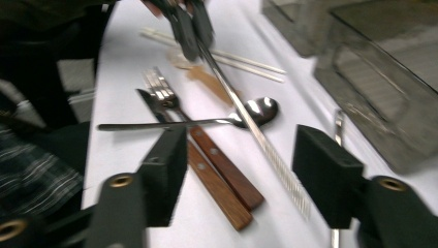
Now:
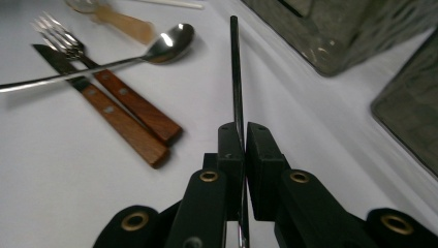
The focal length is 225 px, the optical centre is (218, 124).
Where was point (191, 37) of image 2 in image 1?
[276, 113]
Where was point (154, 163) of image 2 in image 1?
[239, 228]
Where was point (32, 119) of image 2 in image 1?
[133, 157]
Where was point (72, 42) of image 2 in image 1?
[170, 94]
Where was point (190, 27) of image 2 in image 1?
[276, 103]
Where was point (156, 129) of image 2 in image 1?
[242, 195]
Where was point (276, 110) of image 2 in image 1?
hidden
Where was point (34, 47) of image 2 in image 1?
[139, 92]
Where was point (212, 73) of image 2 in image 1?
[289, 148]
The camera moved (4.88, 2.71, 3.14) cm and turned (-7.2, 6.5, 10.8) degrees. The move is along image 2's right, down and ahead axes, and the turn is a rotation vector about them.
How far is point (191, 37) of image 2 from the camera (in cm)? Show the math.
Same point in image 1: (276, 113)
Lens distortion: small
Without the rotation = (276, 113) rotated by (7.2, -6.5, -10.8) degrees = (245, 77)
Disparity in x = 245 - 191 = 54 px
Pixels from centre = 245 - 218 = 27 px
Depth = (focal length * move right - pixels from centre * move ahead) / disparity = (225 * 4.88 - 27 * 3.14) / 54 = (1098 - 84.78) / 54 = 1013.22 / 54 = 18.8 cm
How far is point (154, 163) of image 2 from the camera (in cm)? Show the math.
Same point in image 1: (239, 228)
Lens distortion: small
Without the rotation = (239, 228) rotated by (7.2, -6.5, -10.8) degrees = (229, 192)
Disparity in x = 229 - 154 = 75 px
Pixels from centre = 229 - 218 = 11 px
Depth = (focal length * move right - pixels from centre * move ahead) / disparity = (225 * 4.88 - 11 * 3.14) / 75 = (1098 - 34.54) / 75 = 1063.46 / 75 = 14.2 cm
